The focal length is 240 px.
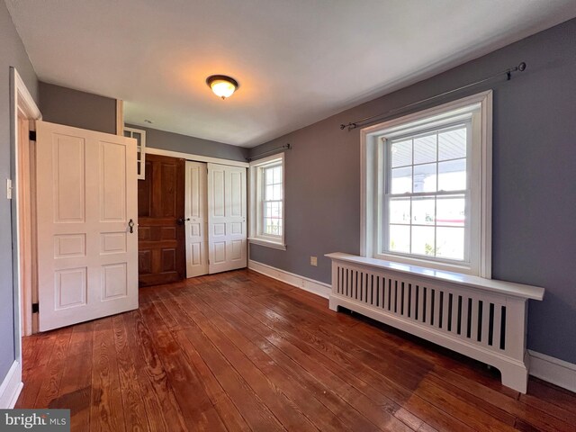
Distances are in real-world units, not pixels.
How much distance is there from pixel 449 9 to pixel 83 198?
3.52 metres

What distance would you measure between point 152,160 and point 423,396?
167 inches

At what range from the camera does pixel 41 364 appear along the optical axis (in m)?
1.85

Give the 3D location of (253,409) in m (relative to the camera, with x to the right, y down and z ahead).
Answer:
(-0.21, 1.16, 1.44)

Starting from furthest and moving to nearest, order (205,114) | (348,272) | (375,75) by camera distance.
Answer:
(205,114) > (348,272) > (375,75)

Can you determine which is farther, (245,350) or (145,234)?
(145,234)

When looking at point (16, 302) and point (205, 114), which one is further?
point (205, 114)

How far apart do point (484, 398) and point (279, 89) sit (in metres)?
3.05

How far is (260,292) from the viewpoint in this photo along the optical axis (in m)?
3.49

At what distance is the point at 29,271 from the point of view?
228cm

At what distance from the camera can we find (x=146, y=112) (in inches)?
125

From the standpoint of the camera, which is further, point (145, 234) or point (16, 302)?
point (145, 234)

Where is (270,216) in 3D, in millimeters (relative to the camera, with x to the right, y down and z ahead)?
(-341, 9, 4645)

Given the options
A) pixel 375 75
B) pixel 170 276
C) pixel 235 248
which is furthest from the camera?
pixel 235 248

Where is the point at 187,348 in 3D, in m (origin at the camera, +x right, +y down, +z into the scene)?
(-0.87, 1.15, 2.06)

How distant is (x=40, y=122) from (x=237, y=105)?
1.91 metres

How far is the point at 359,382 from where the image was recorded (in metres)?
1.68

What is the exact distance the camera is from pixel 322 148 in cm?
337

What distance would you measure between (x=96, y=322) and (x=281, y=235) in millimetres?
2714

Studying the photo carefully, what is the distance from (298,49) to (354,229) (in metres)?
1.99

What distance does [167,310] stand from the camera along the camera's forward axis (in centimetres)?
283

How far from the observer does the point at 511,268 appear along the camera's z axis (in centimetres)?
187

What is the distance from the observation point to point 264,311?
2814 millimetres
